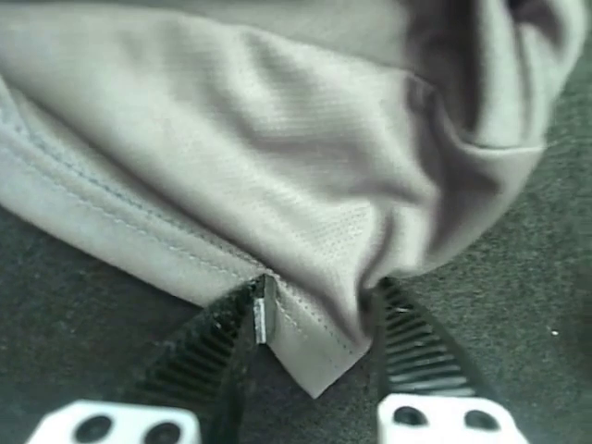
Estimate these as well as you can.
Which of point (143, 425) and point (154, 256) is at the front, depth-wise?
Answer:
point (143, 425)
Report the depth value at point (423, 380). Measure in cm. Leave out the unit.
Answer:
8.6
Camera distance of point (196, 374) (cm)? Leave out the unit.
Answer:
9.0
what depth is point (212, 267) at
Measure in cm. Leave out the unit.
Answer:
13.1
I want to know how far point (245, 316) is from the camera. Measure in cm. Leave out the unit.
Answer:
11.2
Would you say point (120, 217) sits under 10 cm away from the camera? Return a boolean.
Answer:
false
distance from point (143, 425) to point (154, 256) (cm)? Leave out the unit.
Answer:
6.5
